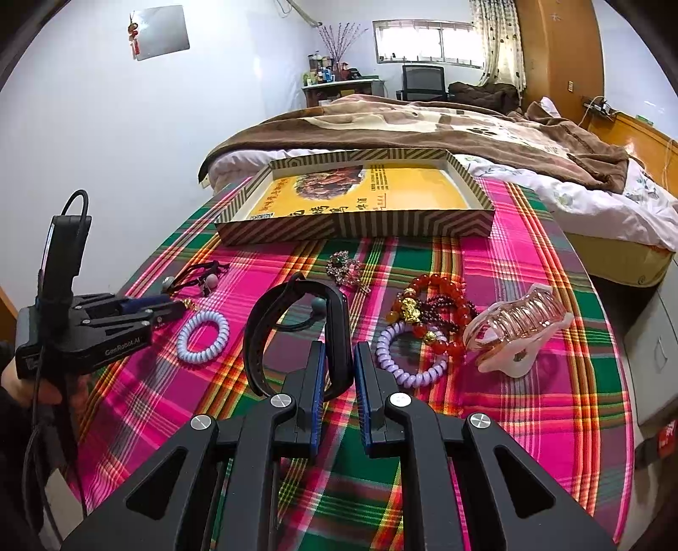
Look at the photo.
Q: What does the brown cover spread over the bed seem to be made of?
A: It seems to be made of soft, plush fabric.
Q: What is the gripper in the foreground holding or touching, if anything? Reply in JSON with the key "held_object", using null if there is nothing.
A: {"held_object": "black loop-shaped band"}
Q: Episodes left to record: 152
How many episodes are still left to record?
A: 152 episodes
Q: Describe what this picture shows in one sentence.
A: A black two-jawed gripper reaches over a table with a bright plaid cloth, hair ties, beaded bracelets, a claw clip and a shallow striped box, with a bed and a window in the room behind.
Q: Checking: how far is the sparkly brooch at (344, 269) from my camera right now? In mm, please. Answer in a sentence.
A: The sparkly brooch at (344, 269) is at a depth of 241 mm.
